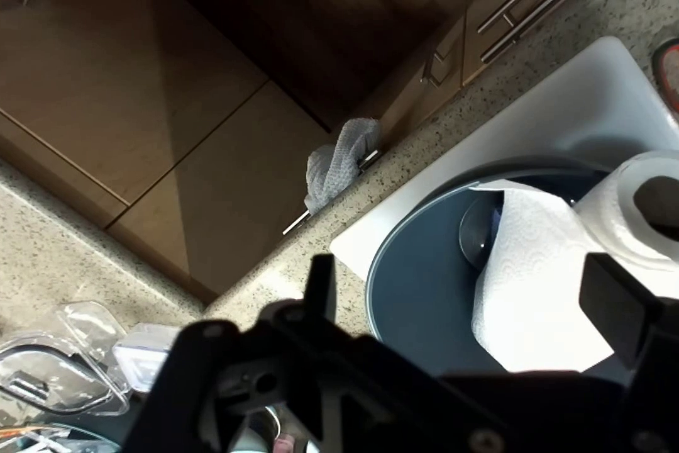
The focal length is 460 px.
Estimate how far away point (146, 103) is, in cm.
87.9
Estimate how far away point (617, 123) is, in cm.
41.2
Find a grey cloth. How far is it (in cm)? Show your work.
Location: (332, 167)
Edges: (307, 189), (379, 125)
Size in pixels = sqrt((379 - 307)^2 + (189 - 125)^2) = 96 px
True size: about 13.6 cm
Distance from the camera = focal length * true size / size in pixels = 460 * 13.6 / 96 = 65.2 cm
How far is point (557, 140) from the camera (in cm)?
43.3
